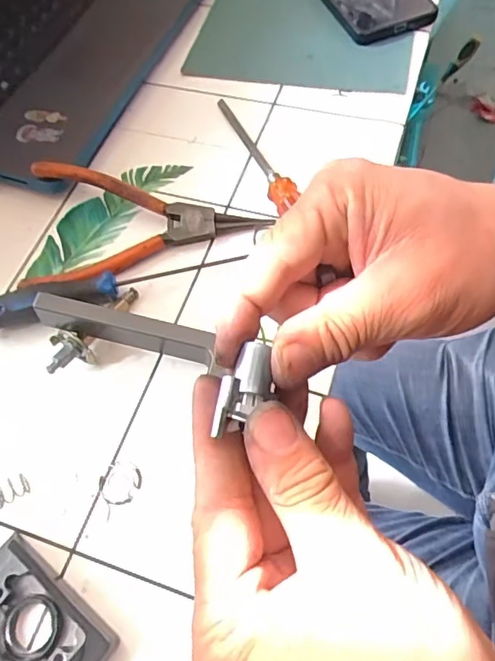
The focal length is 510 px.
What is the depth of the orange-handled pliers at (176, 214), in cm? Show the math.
Edges: (19, 286), (273, 221)
Real span across the line of sight ≈ 17.6 cm
Apparent span = sqrt((273 - 19)^2 + (286 - 221)^2) = 262 px
Distance = focal length * real span / apparent span = 510 * 17.6 / 262 = 34.3 cm
